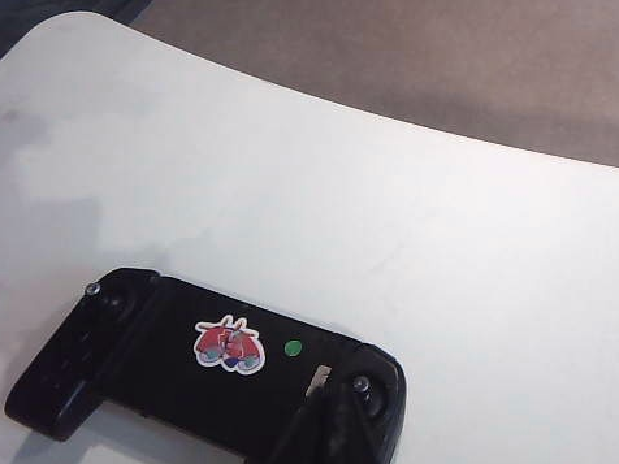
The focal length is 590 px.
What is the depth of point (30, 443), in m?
0.362
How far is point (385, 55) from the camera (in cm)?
155.5
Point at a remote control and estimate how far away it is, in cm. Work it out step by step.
Position in the image: (163, 363)
Opposite edges: (200, 438), (219, 294)
Apparent span = √((219 − 200)² + (438 − 294)²) = 145 px
Physical span ≈ 8.5 cm
Distance = focal length × physical span / apparent span = 590 × 8.5 / 145 = 34.6 cm
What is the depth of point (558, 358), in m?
0.360
